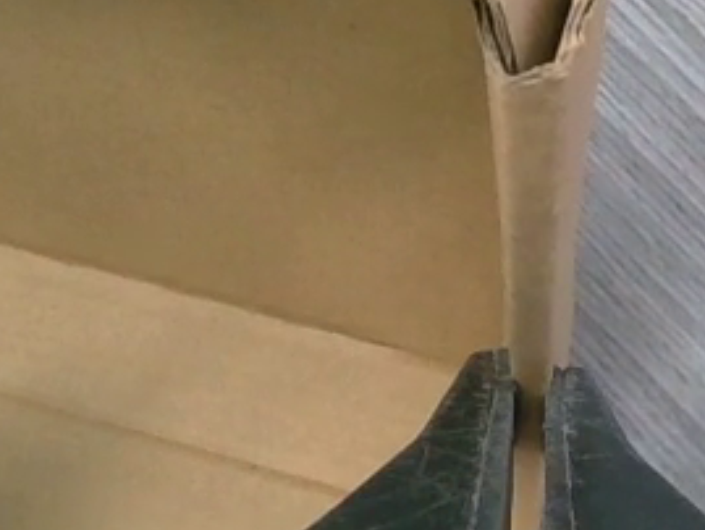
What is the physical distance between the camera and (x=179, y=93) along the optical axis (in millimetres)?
153

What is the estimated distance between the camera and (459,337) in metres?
0.194

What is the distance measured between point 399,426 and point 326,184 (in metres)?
0.063

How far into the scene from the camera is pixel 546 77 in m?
0.086

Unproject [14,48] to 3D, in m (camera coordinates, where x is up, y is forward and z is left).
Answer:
(0.031, 0.157, 0.047)

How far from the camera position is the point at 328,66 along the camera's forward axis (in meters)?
0.135

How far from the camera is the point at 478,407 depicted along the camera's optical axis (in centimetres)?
12.1

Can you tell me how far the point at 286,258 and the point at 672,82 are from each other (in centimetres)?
9.6

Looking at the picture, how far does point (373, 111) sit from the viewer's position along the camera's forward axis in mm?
140

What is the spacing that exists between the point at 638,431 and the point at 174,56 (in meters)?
0.112

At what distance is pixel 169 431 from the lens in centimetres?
21.3

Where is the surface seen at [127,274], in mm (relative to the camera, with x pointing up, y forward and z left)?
(-2, 225, 45)

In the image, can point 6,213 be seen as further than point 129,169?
Yes

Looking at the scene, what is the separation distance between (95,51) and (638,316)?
11.4 centimetres

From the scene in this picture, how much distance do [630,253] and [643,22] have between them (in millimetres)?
57

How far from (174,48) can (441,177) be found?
0.040 meters

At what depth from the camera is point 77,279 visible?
0.748 ft

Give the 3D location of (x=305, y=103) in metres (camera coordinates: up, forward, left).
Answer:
(0.022, 0.144, 0.006)

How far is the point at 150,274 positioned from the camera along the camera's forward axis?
0.723ft
